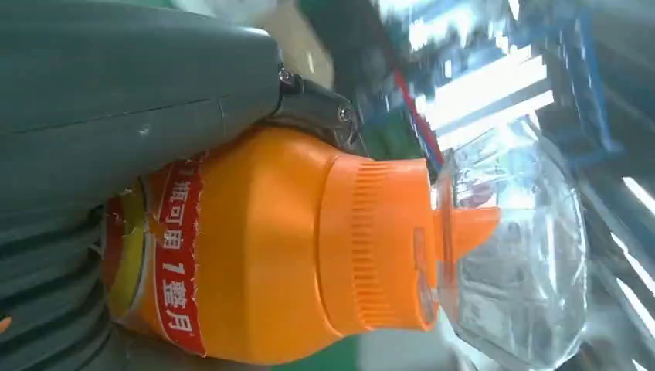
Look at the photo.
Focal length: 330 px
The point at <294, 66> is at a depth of 61.7 centimetres.
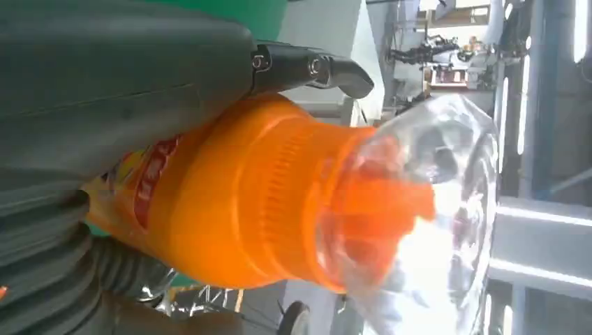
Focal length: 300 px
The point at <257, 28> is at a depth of 60.6 centimetres.
